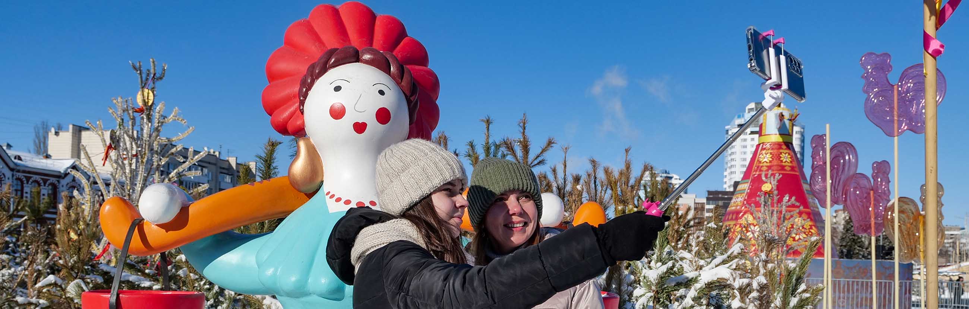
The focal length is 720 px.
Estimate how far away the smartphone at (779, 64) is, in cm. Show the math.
Opposite edges: (747, 28), (805, 100)
Physical size parallel to the image plane ≈ 39.6 cm
Size in pixels = √((805 − 747)² + (100 − 28)²) = 92 px
Depth = focal length × physical size / size in pixels = 720 × 39.6 / 92 = 309.9 cm
